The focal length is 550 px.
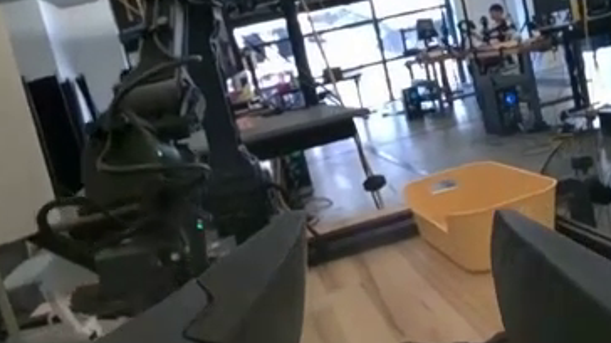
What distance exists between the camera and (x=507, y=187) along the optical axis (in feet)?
2.352

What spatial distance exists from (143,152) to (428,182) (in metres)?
0.469

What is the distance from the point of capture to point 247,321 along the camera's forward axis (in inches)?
2.58

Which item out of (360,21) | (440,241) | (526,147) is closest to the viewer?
(440,241)

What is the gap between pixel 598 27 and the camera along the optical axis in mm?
4107

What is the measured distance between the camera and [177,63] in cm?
54.2

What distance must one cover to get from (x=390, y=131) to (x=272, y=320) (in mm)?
5110

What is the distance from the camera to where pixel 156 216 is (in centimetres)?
46.2

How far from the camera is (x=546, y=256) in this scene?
8.2cm

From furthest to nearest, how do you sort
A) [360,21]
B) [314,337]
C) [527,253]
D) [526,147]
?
[360,21]
[526,147]
[314,337]
[527,253]

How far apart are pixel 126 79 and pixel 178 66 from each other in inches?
1.96

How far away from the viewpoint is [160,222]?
0.463 meters

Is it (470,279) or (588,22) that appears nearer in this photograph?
(470,279)

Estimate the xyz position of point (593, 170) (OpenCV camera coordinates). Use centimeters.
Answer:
(125.1, -0.2, 227.2)

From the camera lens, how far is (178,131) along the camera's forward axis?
49.3 cm

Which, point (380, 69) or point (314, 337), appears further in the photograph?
point (380, 69)

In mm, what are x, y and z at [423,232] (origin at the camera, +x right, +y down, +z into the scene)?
(162, 83, 738)

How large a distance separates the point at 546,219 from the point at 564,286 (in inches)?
23.28

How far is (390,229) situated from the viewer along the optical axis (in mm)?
795

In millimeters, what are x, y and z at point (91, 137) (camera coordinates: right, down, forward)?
(-165, -27, 439)

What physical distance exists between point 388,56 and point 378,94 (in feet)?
1.214

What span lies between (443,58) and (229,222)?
4532mm

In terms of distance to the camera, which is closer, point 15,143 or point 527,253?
point 527,253
